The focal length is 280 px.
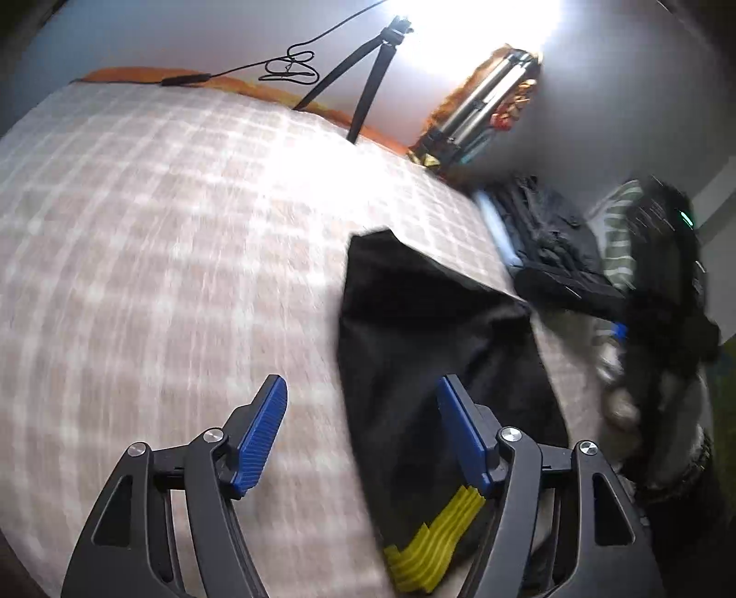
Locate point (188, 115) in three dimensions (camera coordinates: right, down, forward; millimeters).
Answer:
(-184, -199, 204)

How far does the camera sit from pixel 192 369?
12.3 centimetres

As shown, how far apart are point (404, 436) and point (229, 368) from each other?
4.37 inches

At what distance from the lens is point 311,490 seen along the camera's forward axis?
121 millimetres

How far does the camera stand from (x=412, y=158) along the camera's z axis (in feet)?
1.395

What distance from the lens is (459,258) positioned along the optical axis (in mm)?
334

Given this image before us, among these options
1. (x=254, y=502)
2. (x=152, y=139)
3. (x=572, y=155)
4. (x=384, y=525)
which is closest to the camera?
(x=254, y=502)

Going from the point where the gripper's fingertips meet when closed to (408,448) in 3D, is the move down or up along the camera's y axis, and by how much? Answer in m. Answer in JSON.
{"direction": "down", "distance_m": 0.056}

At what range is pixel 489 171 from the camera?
1.717ft

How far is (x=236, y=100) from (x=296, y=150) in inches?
4.95

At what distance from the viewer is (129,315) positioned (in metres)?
0.113

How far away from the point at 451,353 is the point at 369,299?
0.266 feet

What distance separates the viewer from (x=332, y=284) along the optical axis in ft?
0.659

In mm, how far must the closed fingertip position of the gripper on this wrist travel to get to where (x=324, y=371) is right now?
40

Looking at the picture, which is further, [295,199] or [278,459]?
[295,199]

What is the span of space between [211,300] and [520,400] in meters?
0.270

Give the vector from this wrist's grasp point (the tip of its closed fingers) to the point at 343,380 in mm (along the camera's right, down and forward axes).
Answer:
(-12, 11, 36)

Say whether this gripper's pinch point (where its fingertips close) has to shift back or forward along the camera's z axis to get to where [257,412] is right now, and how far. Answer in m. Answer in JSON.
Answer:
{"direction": "back", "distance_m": 0.045}

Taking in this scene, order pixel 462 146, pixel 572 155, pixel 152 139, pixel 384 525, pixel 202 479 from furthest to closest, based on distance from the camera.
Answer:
pixel 572 155
pixel 462 146
pixel 152 139
pixel 384 525
pixel 202 479

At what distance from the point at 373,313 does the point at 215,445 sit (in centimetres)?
12.7

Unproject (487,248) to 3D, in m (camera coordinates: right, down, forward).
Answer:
(0.196, -0.088, 0.409)

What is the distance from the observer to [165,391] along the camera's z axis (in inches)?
4.30

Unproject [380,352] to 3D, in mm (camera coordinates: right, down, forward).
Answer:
(11, 30, 177)

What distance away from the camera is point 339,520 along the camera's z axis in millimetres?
118

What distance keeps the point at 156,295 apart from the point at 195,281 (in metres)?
0.026

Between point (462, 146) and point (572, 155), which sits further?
point (572, 155)
